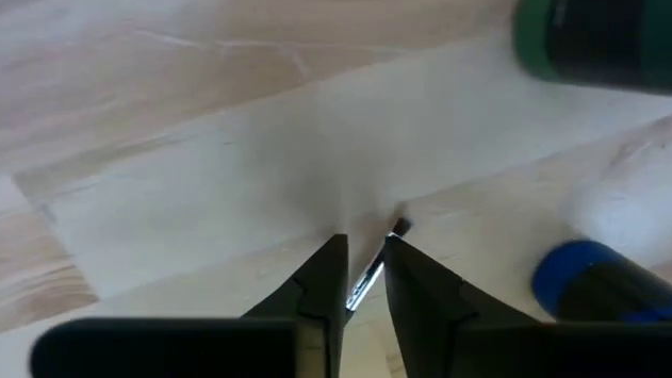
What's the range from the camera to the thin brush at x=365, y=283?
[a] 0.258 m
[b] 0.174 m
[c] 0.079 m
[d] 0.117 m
d
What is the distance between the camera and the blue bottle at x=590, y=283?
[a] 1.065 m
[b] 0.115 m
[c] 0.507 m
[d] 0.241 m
b
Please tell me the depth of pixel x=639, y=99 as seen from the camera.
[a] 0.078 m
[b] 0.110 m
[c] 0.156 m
b
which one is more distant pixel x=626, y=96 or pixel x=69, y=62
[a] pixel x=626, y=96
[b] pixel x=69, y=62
a
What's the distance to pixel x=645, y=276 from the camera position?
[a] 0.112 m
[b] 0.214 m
a
